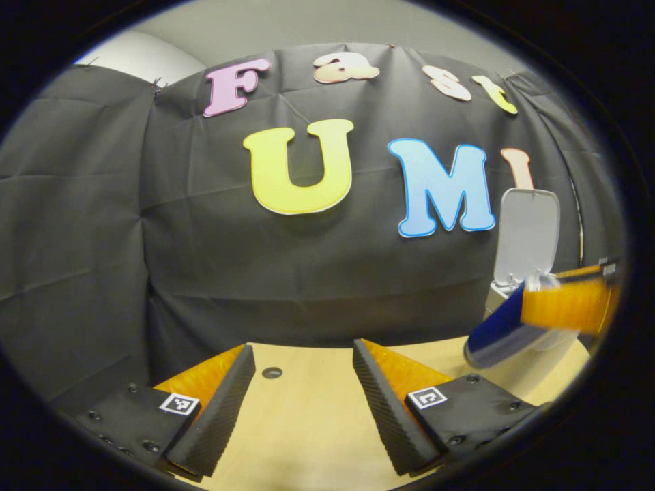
[request] Distance of pixel 143,224 from the lens?
[reply] 639 mm.
[request] Distance of pixel 286,213 from the lens?
[reply] 631 mm.
[request] Distance of pixel 429,128 from the lens?
[reply] 616 mm.
[request] Distance of pixel 281,239 from the lens?
[reply] 645 mm.
[request] Distance of pixel 353,183 from the lens?
[reply] 637 mm.
